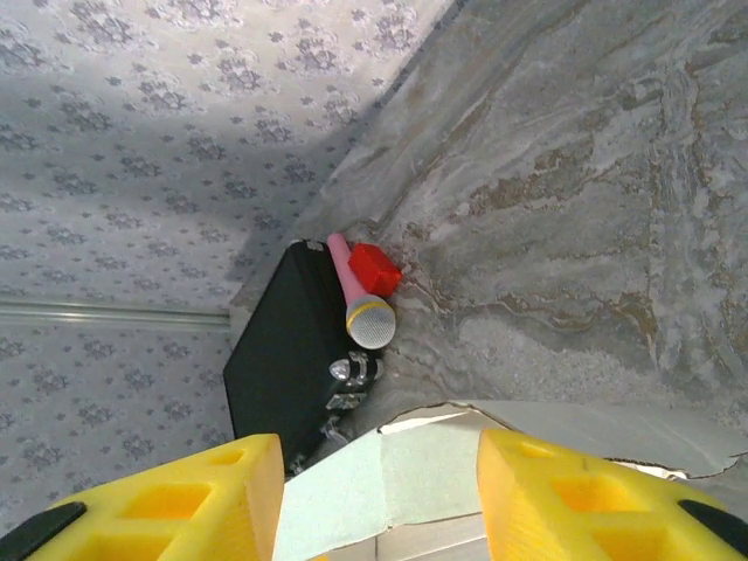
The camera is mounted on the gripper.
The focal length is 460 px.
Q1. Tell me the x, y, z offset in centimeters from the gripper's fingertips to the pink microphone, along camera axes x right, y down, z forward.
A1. -0.7, 0.0, 36.9

